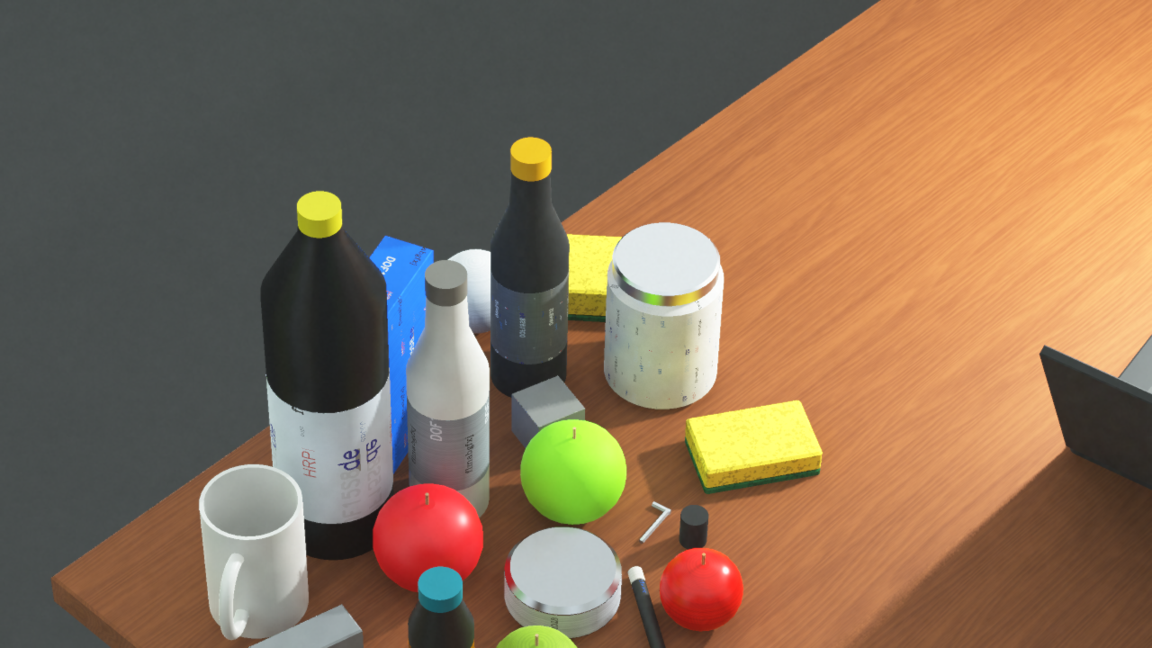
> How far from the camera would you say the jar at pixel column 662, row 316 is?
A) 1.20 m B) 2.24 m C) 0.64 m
B)
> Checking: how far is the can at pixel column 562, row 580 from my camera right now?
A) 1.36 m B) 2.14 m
B)
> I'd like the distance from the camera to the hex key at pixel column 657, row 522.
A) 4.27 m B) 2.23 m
B)
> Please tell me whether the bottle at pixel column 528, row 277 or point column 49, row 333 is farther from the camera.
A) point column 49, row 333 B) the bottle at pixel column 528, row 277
A)
